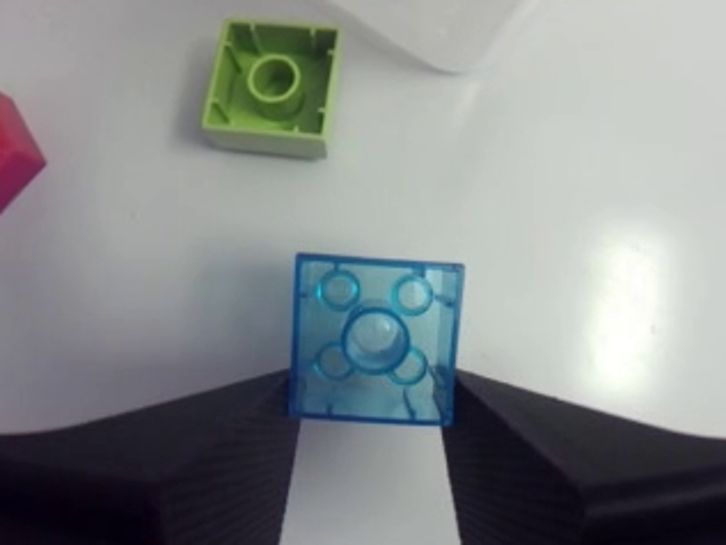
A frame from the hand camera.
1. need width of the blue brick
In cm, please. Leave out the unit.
3.1
